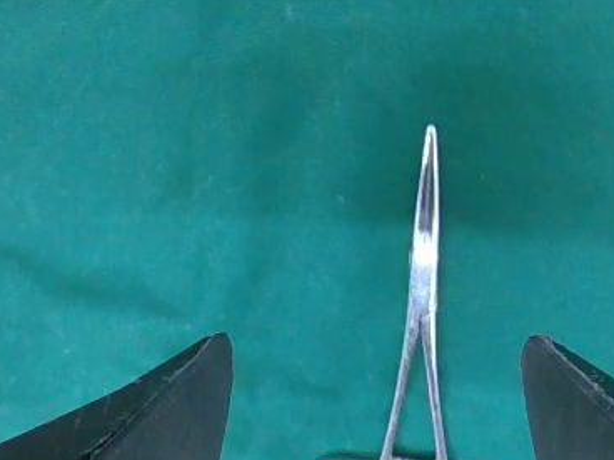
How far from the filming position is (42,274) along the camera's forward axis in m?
0.222

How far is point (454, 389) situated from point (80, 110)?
0.457ft

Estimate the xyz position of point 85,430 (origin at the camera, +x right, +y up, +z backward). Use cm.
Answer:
(-3.0, -2.8, -9.3)

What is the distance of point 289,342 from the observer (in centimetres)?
21.3

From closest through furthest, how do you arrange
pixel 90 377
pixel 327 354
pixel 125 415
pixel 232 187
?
pixel 125 415
pixel 232 187
pixel 327 354
pixel 90 377

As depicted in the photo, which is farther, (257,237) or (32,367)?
(32,367)

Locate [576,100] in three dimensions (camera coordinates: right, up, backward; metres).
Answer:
(0.065, 0.031, -0.154)

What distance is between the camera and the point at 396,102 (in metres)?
0.165

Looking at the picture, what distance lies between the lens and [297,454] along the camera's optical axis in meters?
0.238

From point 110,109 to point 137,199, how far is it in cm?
2.7

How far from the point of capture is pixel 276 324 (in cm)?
21.1

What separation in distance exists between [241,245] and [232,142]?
0.033 m

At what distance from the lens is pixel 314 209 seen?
0.186m

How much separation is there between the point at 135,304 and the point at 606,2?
16.3 cm

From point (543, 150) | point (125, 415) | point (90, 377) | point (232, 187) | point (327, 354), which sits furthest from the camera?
point (90, 377)

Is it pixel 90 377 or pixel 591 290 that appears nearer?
pixel 591 290

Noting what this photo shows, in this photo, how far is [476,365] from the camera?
20.2cm

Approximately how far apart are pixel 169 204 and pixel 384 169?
2.54 inches

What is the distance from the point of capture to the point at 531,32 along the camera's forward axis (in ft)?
0.487

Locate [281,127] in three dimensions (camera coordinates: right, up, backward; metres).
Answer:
(-0.006, 0.027, -0.176)

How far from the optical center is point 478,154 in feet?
0.546

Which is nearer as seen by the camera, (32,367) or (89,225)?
(89,225)

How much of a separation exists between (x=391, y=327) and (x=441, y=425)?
0.140 ft
